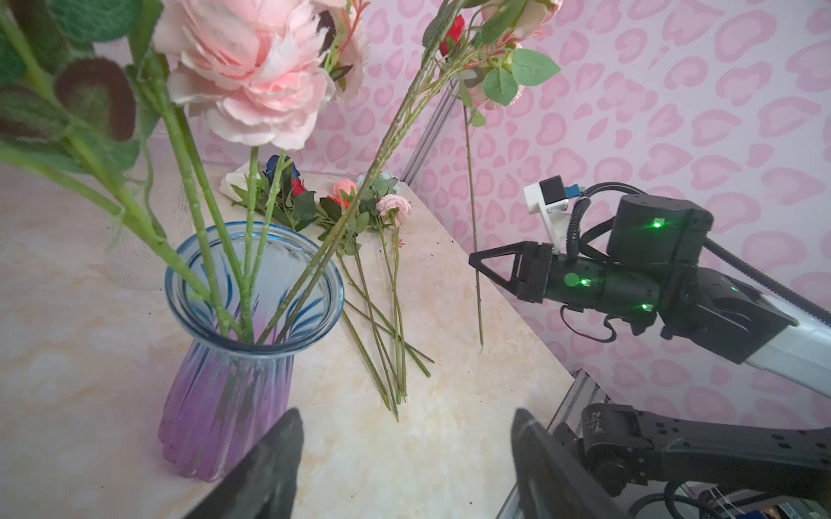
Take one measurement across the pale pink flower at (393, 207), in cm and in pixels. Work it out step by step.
True size ≈ 8.0 cm
Edges: (377, 201), (410, 215)
Apparent size = √((410 - 377)² + (215 - 201)²) = 36 px
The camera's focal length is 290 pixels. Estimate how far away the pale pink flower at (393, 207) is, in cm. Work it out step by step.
Depth = focal length × true size / apparent size = 290 × 8.0 / 36 = 64.4 cm
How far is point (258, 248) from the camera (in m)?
0.211
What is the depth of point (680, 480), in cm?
34.1
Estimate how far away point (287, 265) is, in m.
0.228
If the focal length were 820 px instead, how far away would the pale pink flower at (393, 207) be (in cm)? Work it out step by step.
Depth = focal length × true size / apparent size = 820 × 8.0 / 36 = 182.2 cm
